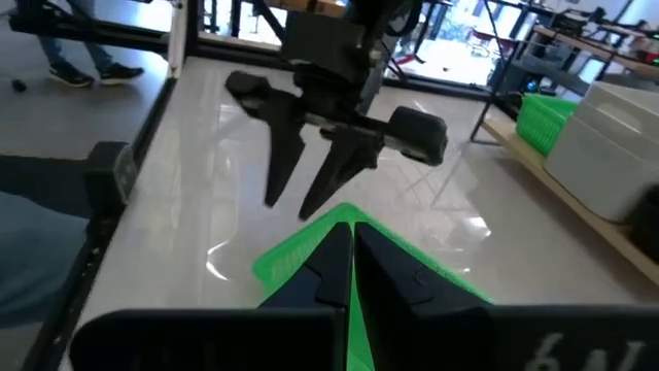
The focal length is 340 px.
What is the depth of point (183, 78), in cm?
56.4
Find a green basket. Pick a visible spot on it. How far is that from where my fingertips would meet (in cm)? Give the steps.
Where the fingertips would meet: pixel (361, 245), depth: about 10.9 cm
Green basket: pixel (546, 112), depth: about 52.3 cm
Ahead = object depth - fingertip depth = 52.3 - 10.9 = 41.4 cm
Right of the fingertips: about 33.0 cm
Down from the fingertips: about -13.6 cm
Total distance = sqrt(ahead^2 + right^2 + down^2) = sqrt(41.4^2 + 33.0^2 + (-13.6)^2) = 54.7 cm
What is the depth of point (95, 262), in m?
0.265
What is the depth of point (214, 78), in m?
0.590
